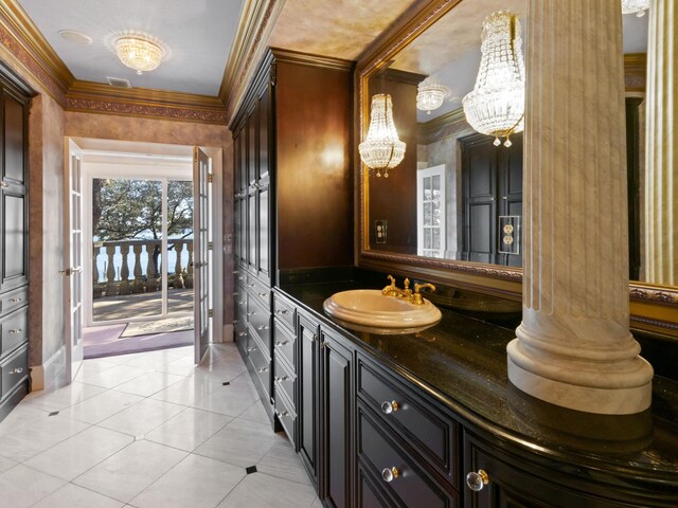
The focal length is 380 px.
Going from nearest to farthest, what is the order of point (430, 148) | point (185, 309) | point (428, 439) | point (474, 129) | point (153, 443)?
point (428, 439)
point (474, 129)
point (430, 148)
point (153, 443)
point (185, 309)

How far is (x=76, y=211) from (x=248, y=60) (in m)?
2.22

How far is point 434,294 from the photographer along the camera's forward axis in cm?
180

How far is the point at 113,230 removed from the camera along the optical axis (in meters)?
5.98

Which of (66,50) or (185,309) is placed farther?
(185,309)

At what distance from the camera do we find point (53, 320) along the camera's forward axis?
333 centimetres

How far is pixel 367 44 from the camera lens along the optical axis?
89.7 inches

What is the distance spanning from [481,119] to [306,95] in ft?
4.31

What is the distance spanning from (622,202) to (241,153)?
11.0 ft

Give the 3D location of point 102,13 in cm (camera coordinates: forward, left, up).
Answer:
(249, 156, 159)

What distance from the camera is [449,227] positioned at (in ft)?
5.58

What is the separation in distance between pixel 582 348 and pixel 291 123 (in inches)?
81.9

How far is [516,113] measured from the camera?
4.50 ft

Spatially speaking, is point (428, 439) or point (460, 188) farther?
point (460, 188)

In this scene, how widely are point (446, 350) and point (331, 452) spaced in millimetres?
775

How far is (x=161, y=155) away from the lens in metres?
4.20

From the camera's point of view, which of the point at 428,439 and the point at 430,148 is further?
the point at 430,148

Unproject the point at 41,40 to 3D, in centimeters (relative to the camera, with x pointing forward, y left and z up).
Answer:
(283, 223, 160)

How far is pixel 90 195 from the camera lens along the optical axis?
5031mm

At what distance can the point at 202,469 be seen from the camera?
2057 mm

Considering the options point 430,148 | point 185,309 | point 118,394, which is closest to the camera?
point 430,148

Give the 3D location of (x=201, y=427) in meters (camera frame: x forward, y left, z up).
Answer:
(2.49, 0.90, -1.14)

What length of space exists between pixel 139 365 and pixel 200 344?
616 mm
